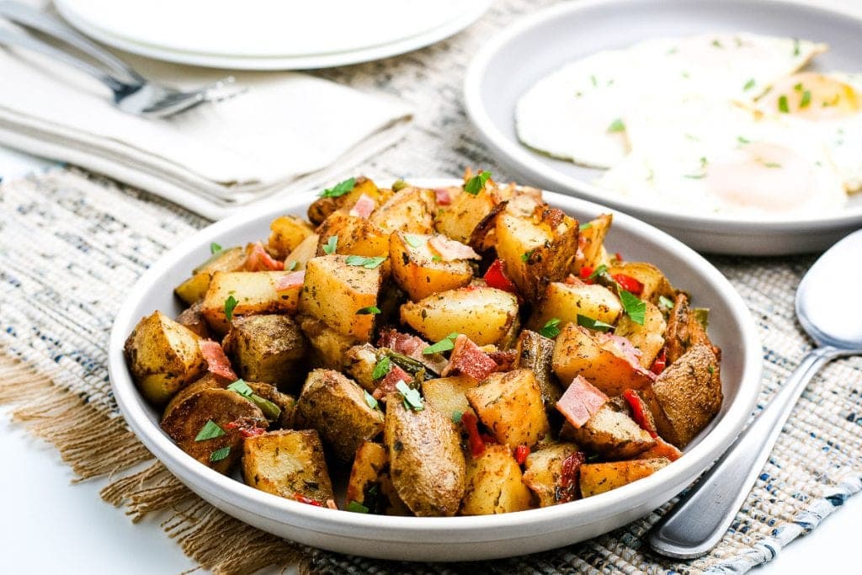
Tell me which of the egg yolk @ (763, 178) and the white plate @ (450, 531) is more distant from the lens. Answer: egg yolk
Tell me which of the spoon handle @ (731, 472) and point (776, 148) is more distant from the lens. Answer: point (776, 148)
Tell me which of the roasted potato chunk @ (424, 459) and point (380, 38) is more distant from the lens. Answer: point (380, 38)
